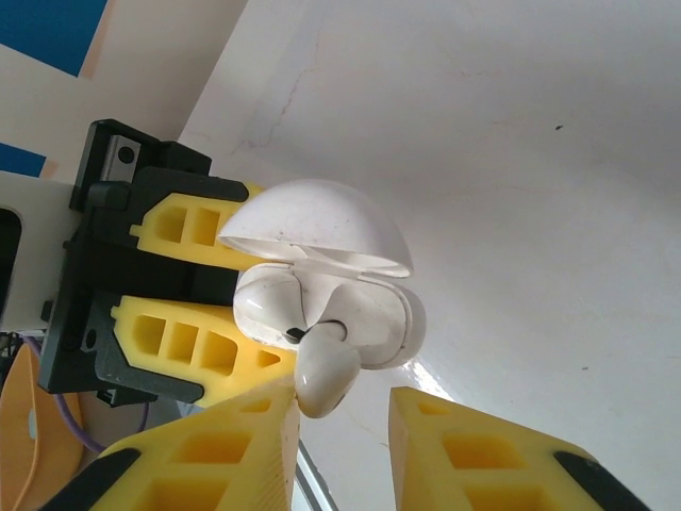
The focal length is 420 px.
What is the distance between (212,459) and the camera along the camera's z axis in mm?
72

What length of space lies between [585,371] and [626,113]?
0.141 meters

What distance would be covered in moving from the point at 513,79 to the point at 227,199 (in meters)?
0.234

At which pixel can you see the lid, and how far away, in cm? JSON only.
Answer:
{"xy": [320, 218], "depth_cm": 8.5}

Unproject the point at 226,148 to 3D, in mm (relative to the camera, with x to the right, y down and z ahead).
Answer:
(-137, -130, 508)

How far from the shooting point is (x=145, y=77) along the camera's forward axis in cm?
59.2

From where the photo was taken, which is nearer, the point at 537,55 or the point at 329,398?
the point at 329,398

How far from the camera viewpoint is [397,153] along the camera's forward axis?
1.074 feet

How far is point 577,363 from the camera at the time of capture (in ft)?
0.718

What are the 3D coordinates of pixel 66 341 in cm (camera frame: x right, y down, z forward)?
(-8.8, 2.8, 13.4)

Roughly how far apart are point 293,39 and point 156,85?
0.865 ft

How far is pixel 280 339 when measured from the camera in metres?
0.097

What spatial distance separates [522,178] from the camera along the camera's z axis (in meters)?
0.257

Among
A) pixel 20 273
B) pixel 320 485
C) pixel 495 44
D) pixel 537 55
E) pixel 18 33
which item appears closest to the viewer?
pixel 20 273

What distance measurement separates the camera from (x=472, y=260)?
0.882 feet

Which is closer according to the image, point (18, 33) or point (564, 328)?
point (564, 328)

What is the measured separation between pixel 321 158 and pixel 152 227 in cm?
27.3

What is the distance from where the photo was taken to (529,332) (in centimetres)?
23.8
